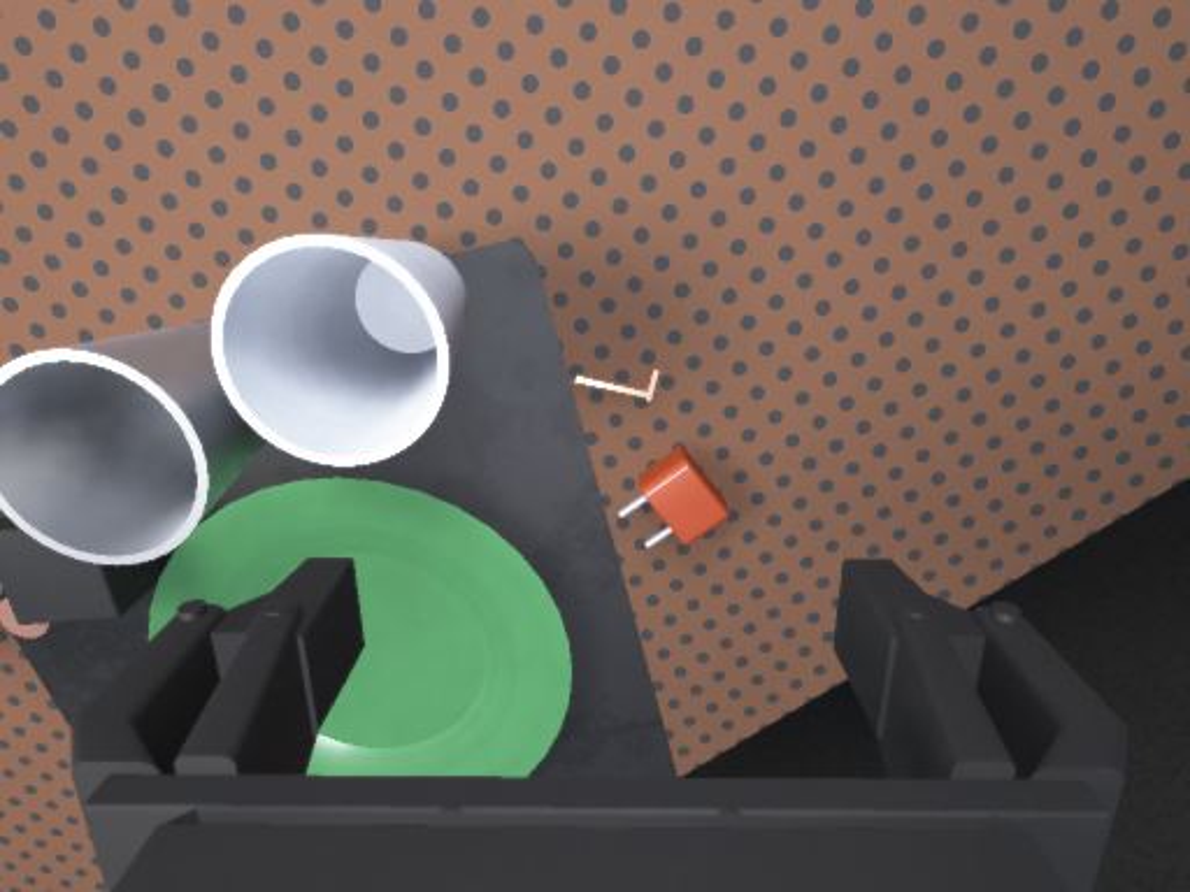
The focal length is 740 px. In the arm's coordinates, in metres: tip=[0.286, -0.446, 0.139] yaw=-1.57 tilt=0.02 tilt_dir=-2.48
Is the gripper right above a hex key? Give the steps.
Hex key: pixel (624, 386)
Going straight down, the gripper lands at: (597, 386)
Gap right in the image: about 0.011 m
Gap up in the image: about 0.000 m
Image right, in the arm's axes = (cos(yaw), sin(yaw)) = (cos(-1.57), sin(-1.57)) = (0.001, -1.000)
Image up, in the arm's axes = (-sin(yaw), cos(yaw)) = (1.000, 0.001)
Move = gap right * image right + gap up * image up = 0.011 * (0.001, -1.000) + 0.000 * (1.000, 0.001) = (0.000, -0.011) m
Target = tip + move = (0.286, -0.446) + (0.000, -0.011) = (0.286, -0.457) m
Length of the move = sqrt(0.000^2 + (-0.011)^2) = 0.011 m
Lined up (within 0.02 m)? 0.011 < 0.02, so yes
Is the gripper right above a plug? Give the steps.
Plug: pixel (679, 498)
Going straight down, the gripper lands at: (597, 386)
Gap right in the image: about 0.034 m
Gap up in the image: about -0.043 m
Image right, in the arm's axes = (cos(yaw), sin(yaw)) = (cos(-1.57), sin(-1.57)) = (0.001, -1.000)
Image up, in the arm's axes = (-sin(yaw), cos(yaw)) = (1.000, 0.001)
Move = gap right * image right + gap up * image up = 0.034 * (0.001, -1.000) + (-0.043) * (1.000, 0.001) = (-0.043, -0.034) m
Target = tip + move = (0.286, -0.446) + (-0.043, -0.034) = (0.243, -0.480) m
Length of the move = sqrt((-0.043)^2 + (-0.034)^2) = 0.055 m
Lined up (within 0.02 m)? 0.055 >= 0.02, so no
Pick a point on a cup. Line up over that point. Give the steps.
Cup: pixel (340, 342)
Going straight down, the gripper lands at: (597, 386)
Gap right in the image: about -0.096 m
Gap up in the image: about 0.025 m
Image right, in the arm's axes = (cos(yaw), sin(yaw)) = (cos(-1.57), sin(-1.57)) = (0.001, -1.000)
Image up, in the arm's axes = (-sin(yaw), cos(yaw)) = (1.000, 0.001)
Move = gap right * image right + gap up * image up = -0.096 * (0.001, -1.000) + 0.025 * (1.000, 0.001) = (0.025, 0.096) m
Target = tip + move = (0.286, -0.446) + (0.025, 0.096) = (0.311, -0.350) m
Length of the move = sqrt(0.025^2 + 0.096^2) = 0.099 m
Lined up before moving (within 0.02 m)? 0.099 >= 0.02, so no
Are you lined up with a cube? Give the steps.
Cube: pixel (68, 581)
Going straight down, the gripper lands at: (597, 386)
Gap right in the image: about -0.212 m
Gap up in the image: about -0.068 m
Image right, in the arm's axes = (cos(yaw), sin(yaw)) = (cos(-1.57), sin(-1.57)) = (0.001, -1.000)
Image up, in the arm's axes = (-sin(yaw), cos(yaw)) = (1.000, 0.001)
Move = gap right * image right + gap up * image up = -0.212 * (0.001, -1.000) + (-0.068) * (1.000, 0.001) = (-0.068, 0.212) m
Target = tip + move = (0.286, -0.446) + (-0.068, 0.212) = (0.218, -0.234) m
Length of the move = sqrt((-0.068)^2 + 0.212^2) = 0.223 m
Lined up (within 0.02 m)? 0.223 >= 0.02, so no
